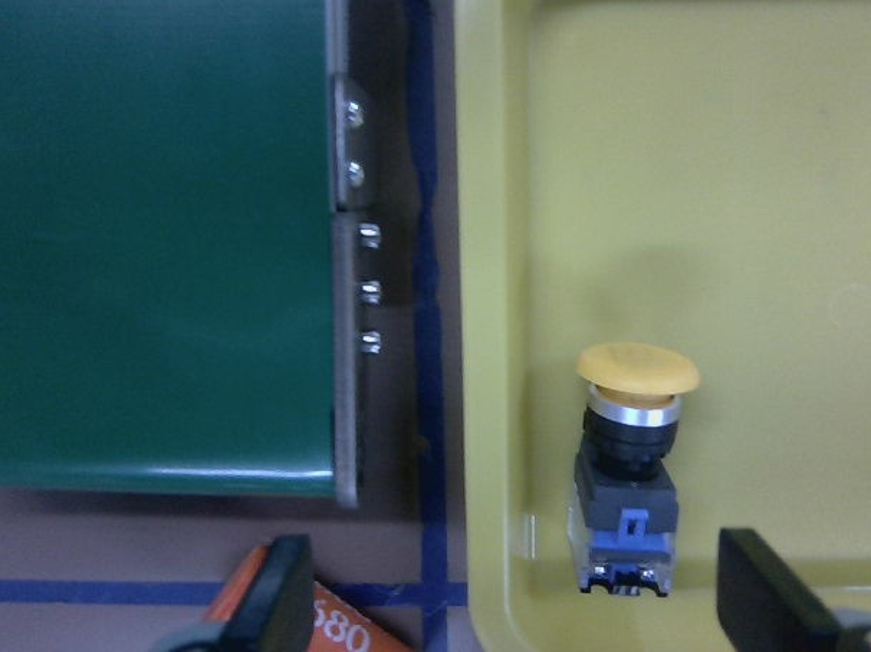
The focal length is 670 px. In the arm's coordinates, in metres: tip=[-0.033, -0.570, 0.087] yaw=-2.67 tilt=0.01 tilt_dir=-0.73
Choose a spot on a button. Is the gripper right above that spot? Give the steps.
Button: pixel (627, 467)
Going straight down, the gripper lands at: (498, 463)
Offset right in the picture ≈ 0.040 m
Offset up in the picture ≈ 0.001 m
Picture right, in the arm's axes = (cos(yaw), sin(yaw)) = (cos(-2.67), sin(-2.67)) = (-0.891, -0.454)
Picture up, in the arm's axes = (-sin(yaw), cos(yaw)) = (0.454, -0.891)
Move = offset right × picture right + offset up × picture up = 0.040 × (-0.891, -0.454) + 0.001 × (0.454, -0.891) = (-0.035, -0.019) m
Target = tip + move = (-0.033, -0.570) + (-0.035, -0.019) = (-0.068, -0.589) m
Length of the move = √((-0.035)² + (-0.019)²) = 0.040 m
Lined up (within 0.02 m)? 0.040 ≥ 0.02, so no
